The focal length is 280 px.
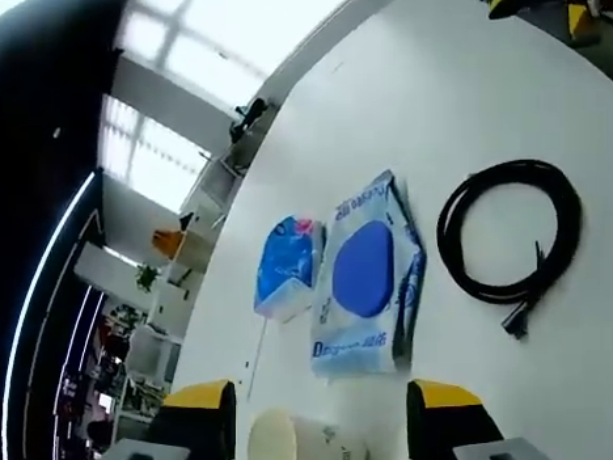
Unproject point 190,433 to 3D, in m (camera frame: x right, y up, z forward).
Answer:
(-0.038, -0.062, 0.064)

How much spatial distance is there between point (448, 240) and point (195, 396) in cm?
22.2

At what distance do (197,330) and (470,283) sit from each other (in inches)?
31.22

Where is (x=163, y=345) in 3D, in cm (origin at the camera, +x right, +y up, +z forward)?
(-143.4, -108.7, 228.8)

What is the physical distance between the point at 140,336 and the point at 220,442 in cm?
282.9

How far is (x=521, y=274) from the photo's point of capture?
15.8 centimetres

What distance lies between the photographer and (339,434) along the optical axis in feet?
0.577

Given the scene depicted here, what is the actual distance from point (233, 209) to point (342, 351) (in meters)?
0.974

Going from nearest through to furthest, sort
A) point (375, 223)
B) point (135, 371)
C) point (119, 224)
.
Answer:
point (375, 223)
point (135, 371)
point (119, 224)

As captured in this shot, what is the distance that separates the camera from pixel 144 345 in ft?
7.155

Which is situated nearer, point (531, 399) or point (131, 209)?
point (531, 399)

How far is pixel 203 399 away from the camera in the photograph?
8.3 cm

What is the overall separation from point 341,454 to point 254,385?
24.5 centimetres

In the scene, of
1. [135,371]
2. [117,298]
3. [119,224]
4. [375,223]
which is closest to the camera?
[375,223]

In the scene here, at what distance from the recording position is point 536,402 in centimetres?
10.3

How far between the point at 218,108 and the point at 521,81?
292.5cm

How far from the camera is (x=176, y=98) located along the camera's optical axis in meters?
2.589

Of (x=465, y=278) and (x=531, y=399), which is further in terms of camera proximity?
(x=465, y=278)

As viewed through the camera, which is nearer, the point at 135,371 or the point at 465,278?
the point at 465,278

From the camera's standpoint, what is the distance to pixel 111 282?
4.015m

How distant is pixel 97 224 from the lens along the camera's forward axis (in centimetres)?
435.9

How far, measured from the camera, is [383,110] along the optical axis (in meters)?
0.483

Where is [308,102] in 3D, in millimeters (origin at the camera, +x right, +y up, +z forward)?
(1, 526, 1061)
